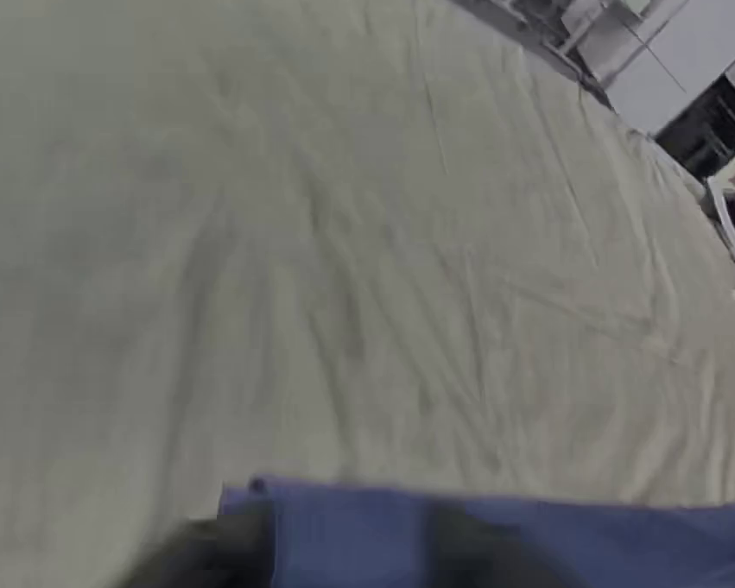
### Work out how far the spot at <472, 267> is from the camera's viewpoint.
It's roughly 36.5 cm from the lens.

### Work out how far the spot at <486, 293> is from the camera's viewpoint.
It's roughly 35.7 cm from the lens.

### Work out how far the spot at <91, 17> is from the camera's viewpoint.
It's roughly 30.1 cm from the lens.

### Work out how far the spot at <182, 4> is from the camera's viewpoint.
It's roughly 37.3 cm from the lens.

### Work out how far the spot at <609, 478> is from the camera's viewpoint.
It's roughly 32.4 cm from the lens.

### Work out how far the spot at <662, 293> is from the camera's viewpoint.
It's roughly 57.8 cm from the lens.

